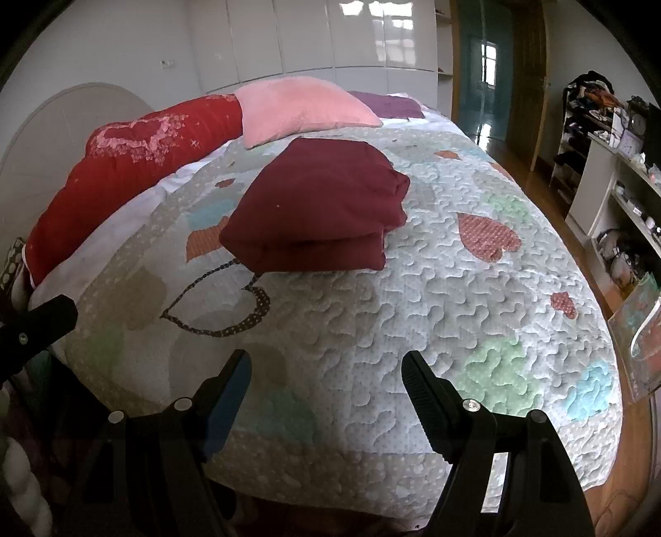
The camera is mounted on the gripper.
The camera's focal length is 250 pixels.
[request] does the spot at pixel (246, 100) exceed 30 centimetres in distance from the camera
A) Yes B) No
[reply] A) Yes
